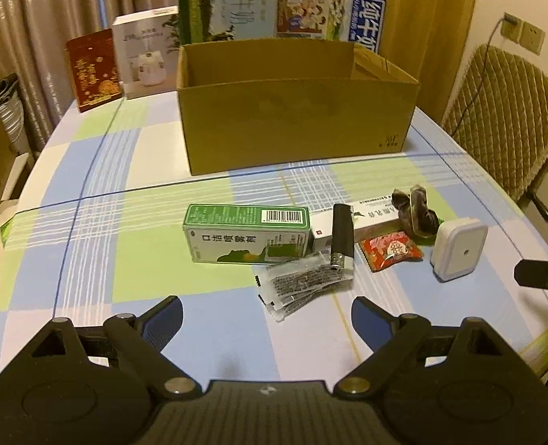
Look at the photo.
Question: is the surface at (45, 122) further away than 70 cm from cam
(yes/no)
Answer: yes

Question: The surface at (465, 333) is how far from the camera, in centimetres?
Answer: 7.5

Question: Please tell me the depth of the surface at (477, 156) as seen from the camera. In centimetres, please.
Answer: 83.0

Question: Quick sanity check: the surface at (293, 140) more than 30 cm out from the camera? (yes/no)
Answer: yes

